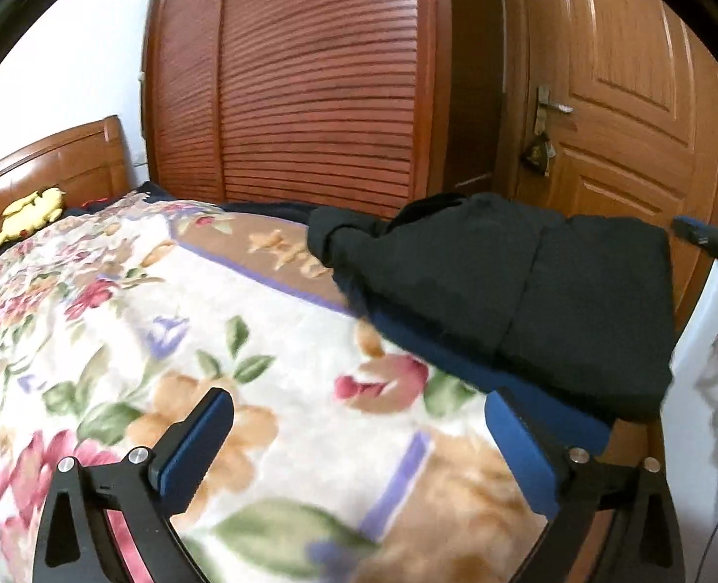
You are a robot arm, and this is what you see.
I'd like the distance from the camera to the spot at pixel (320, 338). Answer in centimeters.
31.7

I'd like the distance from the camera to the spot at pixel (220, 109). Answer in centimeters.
68.5

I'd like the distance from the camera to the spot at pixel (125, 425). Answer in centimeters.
20.9

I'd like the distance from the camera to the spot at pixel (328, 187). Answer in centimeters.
60.5

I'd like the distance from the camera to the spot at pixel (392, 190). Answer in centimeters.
52.8

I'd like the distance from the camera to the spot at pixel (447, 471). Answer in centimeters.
18.8

